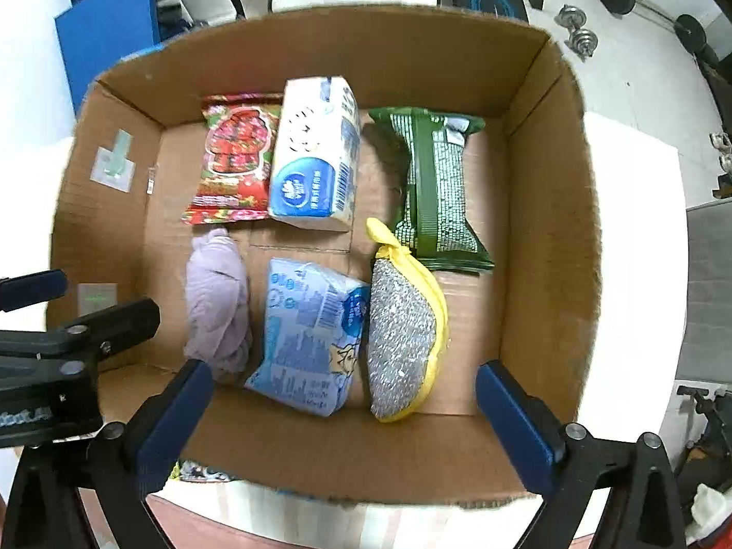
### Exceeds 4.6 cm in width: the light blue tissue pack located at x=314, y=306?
Yes

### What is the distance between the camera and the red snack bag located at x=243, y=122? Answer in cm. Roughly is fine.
21 cm or so.

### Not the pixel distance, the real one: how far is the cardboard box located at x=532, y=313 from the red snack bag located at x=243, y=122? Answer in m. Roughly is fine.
~0.24 m

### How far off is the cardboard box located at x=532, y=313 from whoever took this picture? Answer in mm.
Approximately 167 mm.

